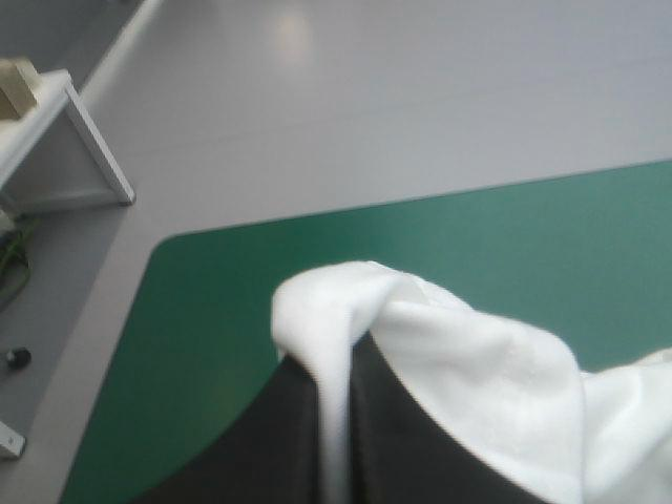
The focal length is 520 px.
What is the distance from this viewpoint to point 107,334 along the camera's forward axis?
1589 millimetres

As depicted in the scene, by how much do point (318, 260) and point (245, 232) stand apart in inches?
5.06

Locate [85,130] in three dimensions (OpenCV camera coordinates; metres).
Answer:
(-0.912, -0.354, 1.940)

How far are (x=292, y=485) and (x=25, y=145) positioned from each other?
1.652 m

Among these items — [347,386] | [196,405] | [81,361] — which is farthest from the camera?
[81,361]

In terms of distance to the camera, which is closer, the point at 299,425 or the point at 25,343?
the point at 299,425

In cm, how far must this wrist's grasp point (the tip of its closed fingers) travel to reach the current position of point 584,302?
47.1

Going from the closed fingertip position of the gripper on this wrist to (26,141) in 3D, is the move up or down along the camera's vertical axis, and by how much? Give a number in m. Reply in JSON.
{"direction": "up", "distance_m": 0.269}

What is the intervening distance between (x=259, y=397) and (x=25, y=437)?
1616 millimetres

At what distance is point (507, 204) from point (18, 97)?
1421 mm

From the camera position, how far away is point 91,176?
210.8 centimetres

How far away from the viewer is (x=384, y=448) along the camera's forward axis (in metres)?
0.071

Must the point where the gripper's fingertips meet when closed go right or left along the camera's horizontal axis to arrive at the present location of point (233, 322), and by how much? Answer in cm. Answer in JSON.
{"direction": "left", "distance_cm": 11.3}

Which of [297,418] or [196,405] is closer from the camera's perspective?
[297,418]

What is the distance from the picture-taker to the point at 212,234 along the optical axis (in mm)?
718

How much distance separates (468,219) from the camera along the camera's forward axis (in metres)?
0.644

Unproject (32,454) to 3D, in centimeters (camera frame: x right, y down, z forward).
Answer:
(-76.6, 58.4, 134.0)

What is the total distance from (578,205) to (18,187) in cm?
215.9

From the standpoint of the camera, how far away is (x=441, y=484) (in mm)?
62

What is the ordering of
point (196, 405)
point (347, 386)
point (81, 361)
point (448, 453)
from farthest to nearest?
point (81, 361)
point (196, 405)
point (347, 386)
point (448, 453)

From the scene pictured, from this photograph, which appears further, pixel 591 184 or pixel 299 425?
pixel 591 184

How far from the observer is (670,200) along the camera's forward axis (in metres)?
0.605

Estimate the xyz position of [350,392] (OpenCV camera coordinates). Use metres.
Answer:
(0.003, 0.029, 0.092)

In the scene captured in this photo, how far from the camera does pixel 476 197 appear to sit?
674 mm

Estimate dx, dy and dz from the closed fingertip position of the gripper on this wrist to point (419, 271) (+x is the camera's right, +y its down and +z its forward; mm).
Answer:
(98, 20, 473)

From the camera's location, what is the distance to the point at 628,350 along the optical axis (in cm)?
47.2

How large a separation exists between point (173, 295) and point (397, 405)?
0.597 m
